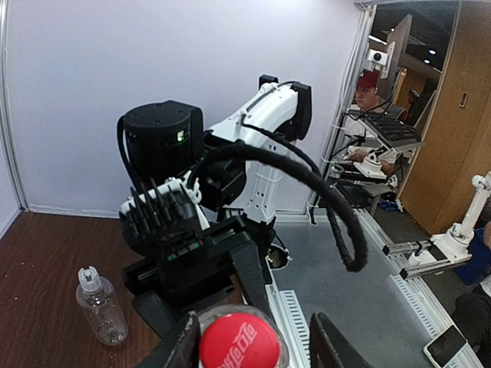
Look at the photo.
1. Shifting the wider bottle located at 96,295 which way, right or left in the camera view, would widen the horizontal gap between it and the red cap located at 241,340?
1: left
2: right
1
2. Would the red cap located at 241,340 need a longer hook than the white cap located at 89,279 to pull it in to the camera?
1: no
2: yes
1
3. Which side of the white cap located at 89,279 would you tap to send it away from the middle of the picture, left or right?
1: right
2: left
1
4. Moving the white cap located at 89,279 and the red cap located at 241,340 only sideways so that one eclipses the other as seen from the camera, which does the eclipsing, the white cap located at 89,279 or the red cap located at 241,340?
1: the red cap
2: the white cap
1
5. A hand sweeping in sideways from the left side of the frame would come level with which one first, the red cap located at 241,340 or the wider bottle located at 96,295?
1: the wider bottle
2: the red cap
1
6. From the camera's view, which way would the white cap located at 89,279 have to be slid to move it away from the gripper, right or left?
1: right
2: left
2
